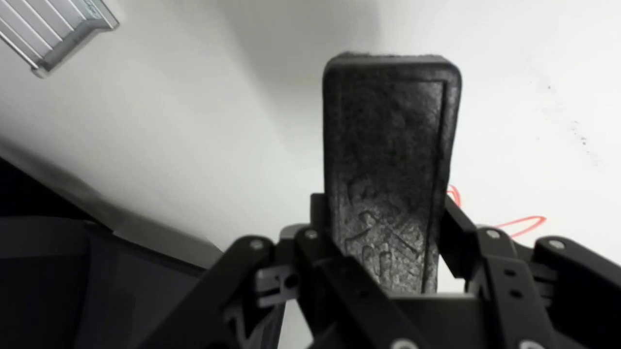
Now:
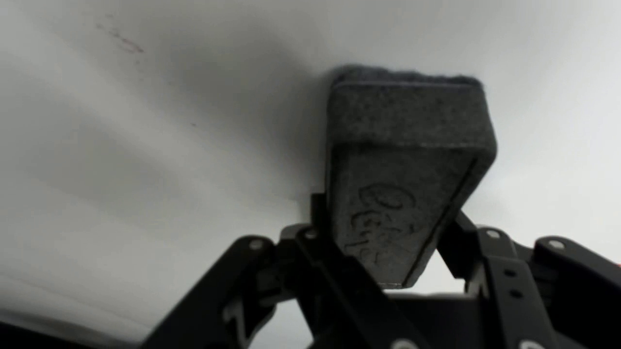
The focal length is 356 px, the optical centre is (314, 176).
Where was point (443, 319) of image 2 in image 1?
on the gripper
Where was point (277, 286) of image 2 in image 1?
on the gripper
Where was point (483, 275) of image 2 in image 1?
on the gripper
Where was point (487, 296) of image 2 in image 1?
on the gripper
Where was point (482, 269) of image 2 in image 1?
on the gripper
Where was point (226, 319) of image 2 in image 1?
on the gripper
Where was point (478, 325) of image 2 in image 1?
on the gripper
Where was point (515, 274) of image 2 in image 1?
on the gripper
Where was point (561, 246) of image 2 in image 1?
on the gripper
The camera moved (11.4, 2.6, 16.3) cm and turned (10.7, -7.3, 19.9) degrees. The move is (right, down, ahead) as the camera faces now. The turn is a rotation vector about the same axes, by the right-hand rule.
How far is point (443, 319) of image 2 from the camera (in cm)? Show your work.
Same point in image 1: it moves with the camera, so can't triangulate
Estimated depth ≈ 8.8 cm
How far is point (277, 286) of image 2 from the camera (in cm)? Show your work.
Same point in image 1: it moves with the camera, so can't triangulate
Estimated depth ≈ 11.6 cm
